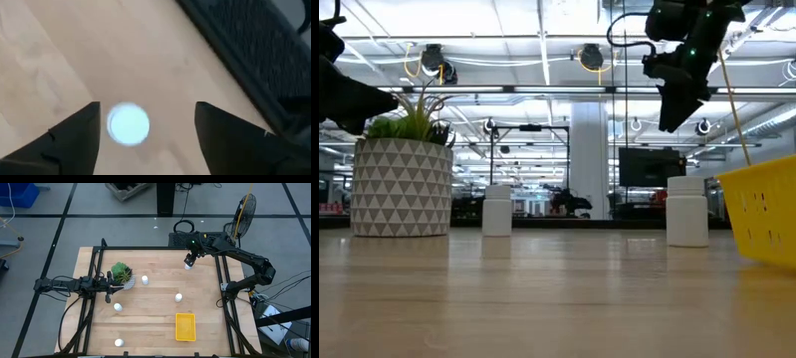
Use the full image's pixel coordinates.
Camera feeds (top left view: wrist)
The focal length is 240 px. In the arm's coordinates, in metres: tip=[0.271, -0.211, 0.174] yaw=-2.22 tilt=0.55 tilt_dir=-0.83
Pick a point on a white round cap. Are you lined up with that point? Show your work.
White round cap: at (128, 124)
Going straight down, the gripper lands at: (122, 111)
Error right in the picture ≈ 0.005 m
Error up in the picture ≈ -0.011 m
Picture right, in the arm's axes = (cos(yaw), sin(yaw)) = (cos(-2.22), sin(-2.22)) = (-0.605, -0.797)
Picture up, in the arm's axes = (-sin(yaw), cos(yaw)) = (0.797, -0.605)
Move = error right · picture right + error up · picture up = 0.005 · (-0.605, -0.797) + (-0.011) · (0.797, -0.605) = (-0.012, 0.003) m
Target = tip + move = (0.271, -0.211) + (-0.012, 0.003) = (0.259, -0.208) m
Length of the move = √((-0.012)² + 0.003²) = 0.012 m
Lined up (within 0.02 m)? 0.012 < 0.02, so yes
